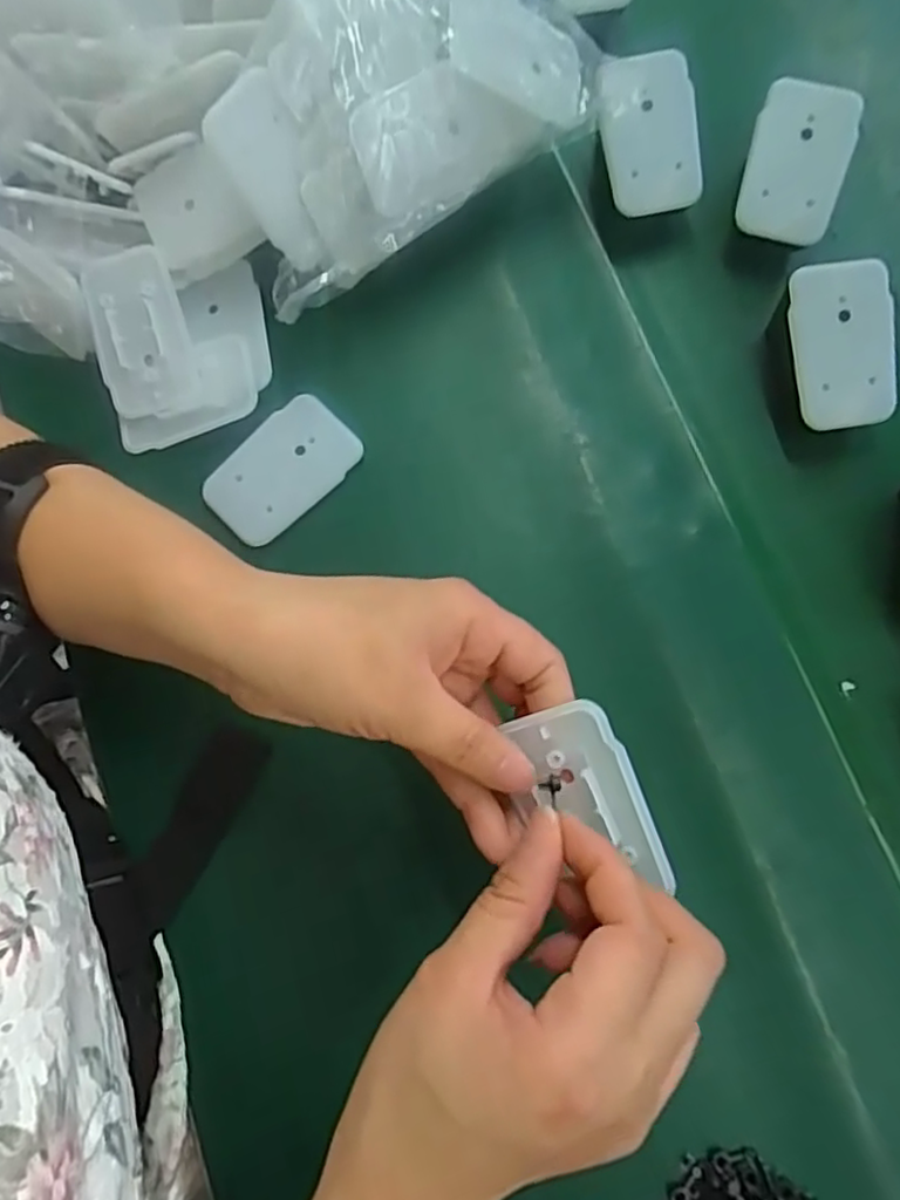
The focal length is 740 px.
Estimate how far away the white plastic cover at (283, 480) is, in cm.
33.7
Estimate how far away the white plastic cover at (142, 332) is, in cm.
33.5
